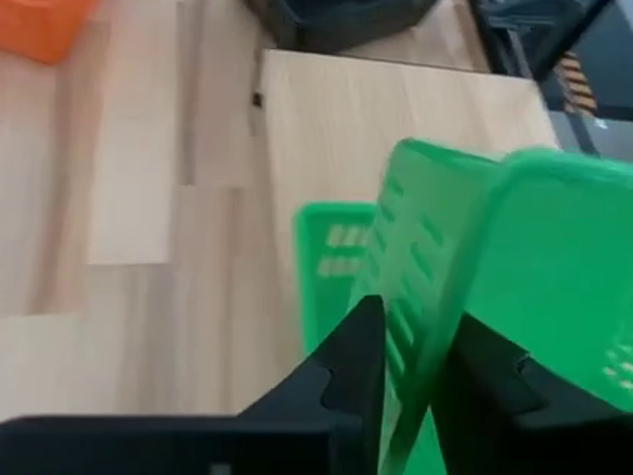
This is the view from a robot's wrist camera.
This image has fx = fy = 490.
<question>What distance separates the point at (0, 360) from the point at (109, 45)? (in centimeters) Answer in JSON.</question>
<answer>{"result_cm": 20.6}</answer>
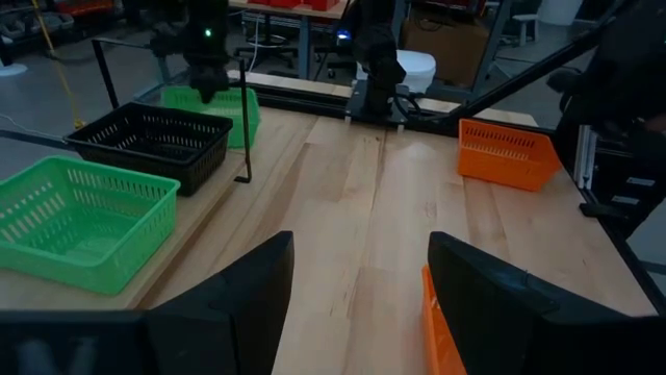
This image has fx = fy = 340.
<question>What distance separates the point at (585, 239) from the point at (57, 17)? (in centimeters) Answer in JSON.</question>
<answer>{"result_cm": 458.2}</answer>
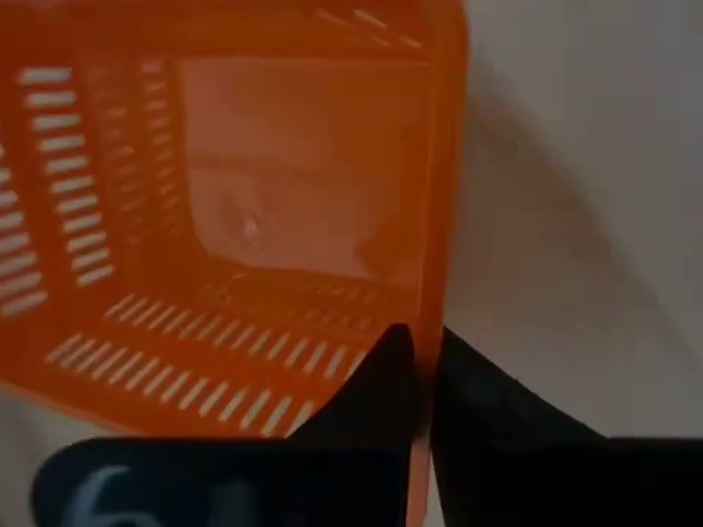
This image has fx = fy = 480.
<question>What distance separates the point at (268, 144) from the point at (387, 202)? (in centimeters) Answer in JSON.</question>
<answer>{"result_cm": 4.6}</answer>
